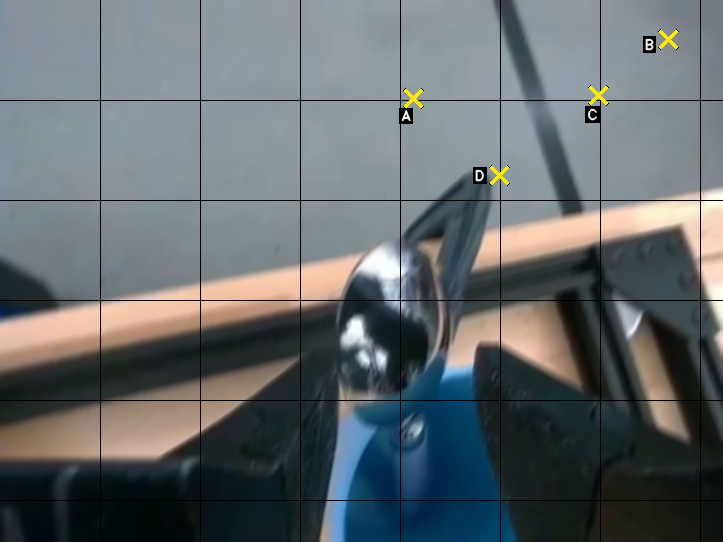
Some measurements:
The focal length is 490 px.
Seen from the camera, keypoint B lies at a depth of 1.55 m.
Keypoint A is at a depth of 1.29 m.
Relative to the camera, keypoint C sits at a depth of 1.42 m.
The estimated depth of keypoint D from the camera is 1.27 m.
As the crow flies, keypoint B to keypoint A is 0.93 m.
